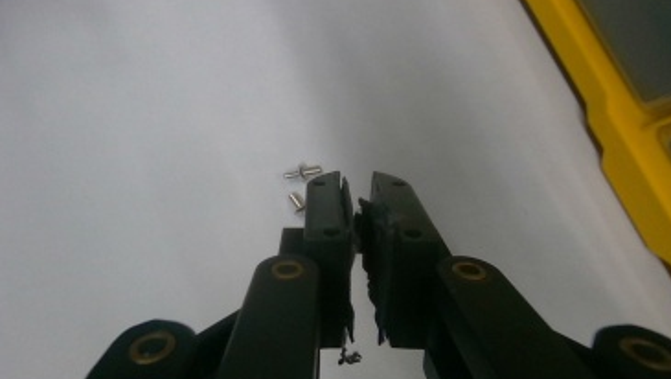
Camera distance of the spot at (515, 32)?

9.0 inches.

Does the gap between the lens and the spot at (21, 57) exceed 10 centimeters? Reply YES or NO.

YES.

